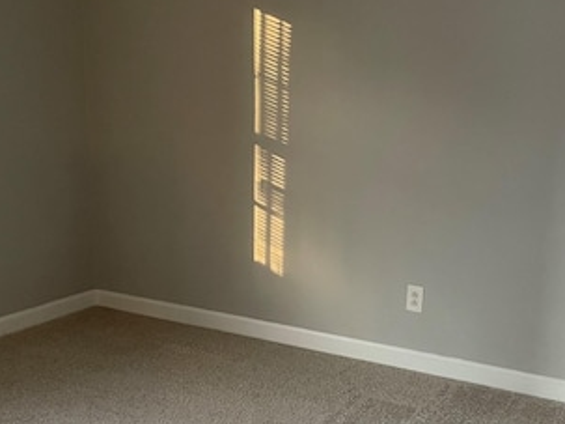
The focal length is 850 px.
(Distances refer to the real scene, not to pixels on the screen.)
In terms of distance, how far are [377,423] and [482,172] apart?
1.09 meters

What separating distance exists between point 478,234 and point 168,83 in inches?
66.8

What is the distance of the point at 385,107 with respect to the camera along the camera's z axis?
3603mm

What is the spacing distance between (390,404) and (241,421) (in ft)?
1.98

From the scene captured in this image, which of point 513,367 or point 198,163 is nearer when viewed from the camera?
point 513,367

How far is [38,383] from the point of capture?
3.51 metres

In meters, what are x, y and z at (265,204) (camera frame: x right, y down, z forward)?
(-0.08, -0.03, 3.98)

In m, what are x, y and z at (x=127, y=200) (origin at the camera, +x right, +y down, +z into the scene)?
(-0.80, -0.05, 4.44)

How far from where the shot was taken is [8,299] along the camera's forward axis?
4.15 m

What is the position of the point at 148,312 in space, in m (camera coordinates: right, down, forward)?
(-0.70, 0.53, 4.46)

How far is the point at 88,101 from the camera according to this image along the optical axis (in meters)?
4.48

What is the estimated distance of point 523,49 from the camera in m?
3.27

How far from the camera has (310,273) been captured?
391 cm

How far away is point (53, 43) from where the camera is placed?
4272mm

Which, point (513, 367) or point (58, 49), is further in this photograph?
point (58, 49)

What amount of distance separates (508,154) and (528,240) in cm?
35

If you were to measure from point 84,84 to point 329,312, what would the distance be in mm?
1756

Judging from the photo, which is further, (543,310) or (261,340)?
(261,340)

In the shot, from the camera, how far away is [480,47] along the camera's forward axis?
336 cm

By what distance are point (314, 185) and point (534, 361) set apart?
123 cm

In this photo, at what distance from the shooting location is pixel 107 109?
4.43 meters
